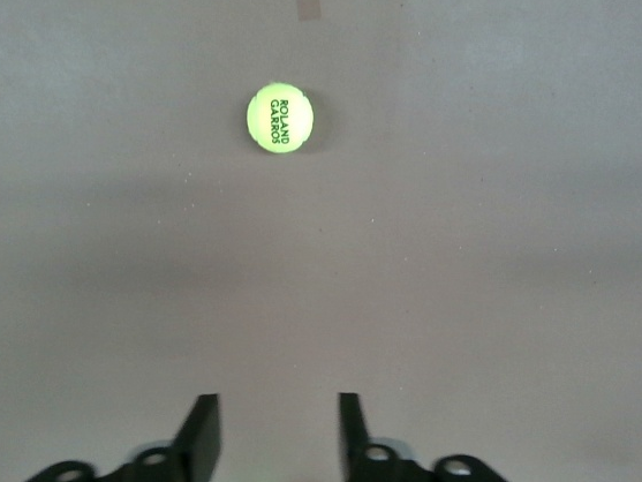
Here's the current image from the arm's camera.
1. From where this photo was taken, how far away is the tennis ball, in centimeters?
approx. 43.8cm
